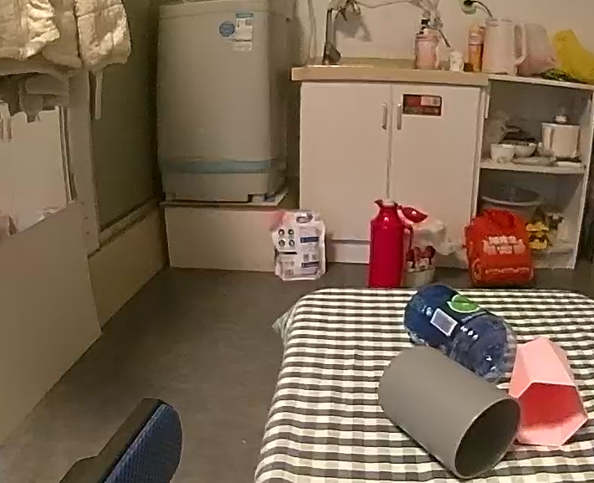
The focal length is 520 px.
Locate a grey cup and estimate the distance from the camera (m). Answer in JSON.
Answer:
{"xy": [448, 410], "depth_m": 0.339}

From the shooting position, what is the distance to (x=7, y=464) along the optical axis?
3.308 ft

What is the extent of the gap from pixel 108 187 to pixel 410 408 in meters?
1.61

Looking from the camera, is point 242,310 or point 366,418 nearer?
point 366,418

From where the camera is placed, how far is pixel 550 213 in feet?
6.89

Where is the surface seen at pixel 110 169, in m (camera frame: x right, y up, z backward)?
(-0.674, 0.255, -1.748)

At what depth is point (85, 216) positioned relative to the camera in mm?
1584

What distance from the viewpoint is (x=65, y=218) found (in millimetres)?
1423

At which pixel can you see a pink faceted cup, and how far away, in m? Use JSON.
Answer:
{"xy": [545, 393], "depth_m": 0.362}

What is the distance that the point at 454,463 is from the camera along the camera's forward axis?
32.4 centimetres

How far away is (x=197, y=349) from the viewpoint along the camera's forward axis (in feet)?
5.02

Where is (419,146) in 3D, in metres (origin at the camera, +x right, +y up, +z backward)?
(0.470, 0.372, -1.947)

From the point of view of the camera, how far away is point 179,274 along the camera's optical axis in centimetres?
208.6

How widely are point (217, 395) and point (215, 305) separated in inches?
21.60

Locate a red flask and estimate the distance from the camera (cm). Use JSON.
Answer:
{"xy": [390, 242], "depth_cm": 170.7}

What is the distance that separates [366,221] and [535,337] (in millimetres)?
1555

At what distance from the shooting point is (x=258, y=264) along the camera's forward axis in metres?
2.10

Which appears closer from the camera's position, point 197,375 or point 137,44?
point 197,375

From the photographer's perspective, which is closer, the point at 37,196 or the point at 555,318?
the point at 555,318

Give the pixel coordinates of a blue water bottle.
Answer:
(457, 329)

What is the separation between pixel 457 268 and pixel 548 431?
5.644 ft
